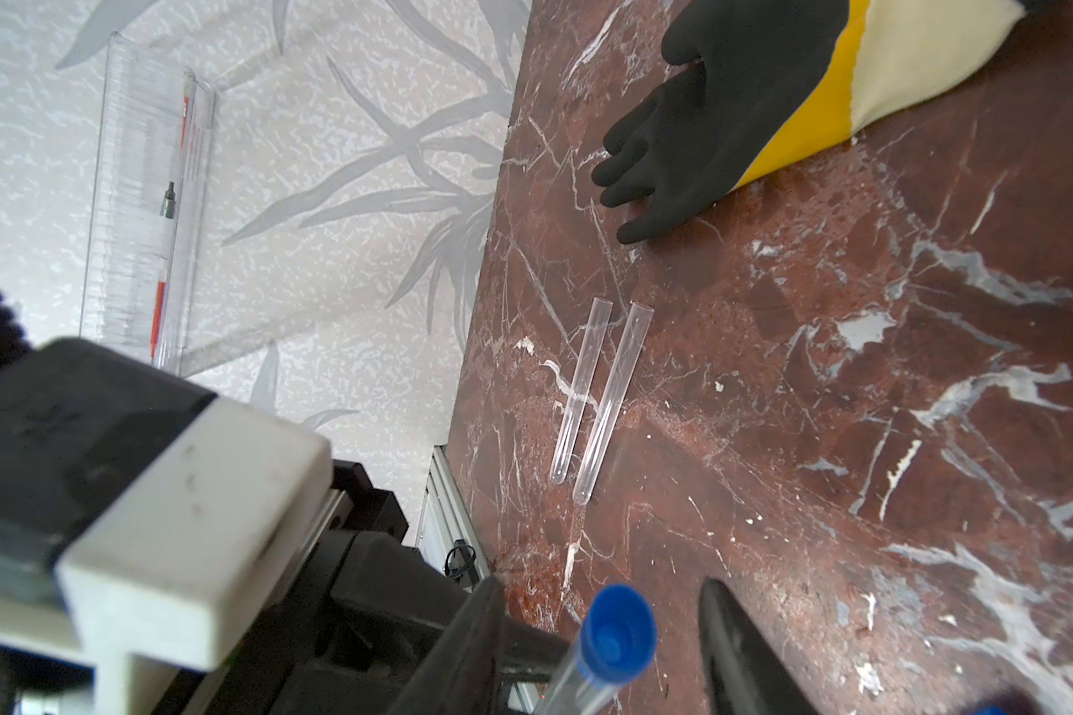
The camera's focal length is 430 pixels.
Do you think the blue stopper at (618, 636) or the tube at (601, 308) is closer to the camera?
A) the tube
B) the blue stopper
B
